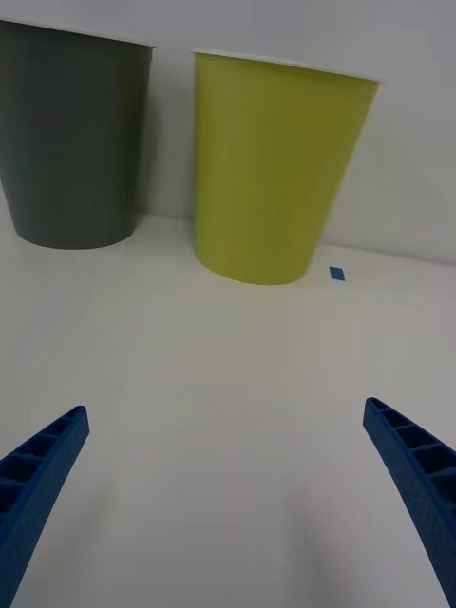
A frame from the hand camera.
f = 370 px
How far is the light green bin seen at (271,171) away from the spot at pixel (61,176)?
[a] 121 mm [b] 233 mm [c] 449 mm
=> [b]
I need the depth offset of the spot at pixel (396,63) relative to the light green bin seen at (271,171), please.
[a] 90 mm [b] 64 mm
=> [a]
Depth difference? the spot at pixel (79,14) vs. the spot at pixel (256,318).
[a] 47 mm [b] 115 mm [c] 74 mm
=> [c]
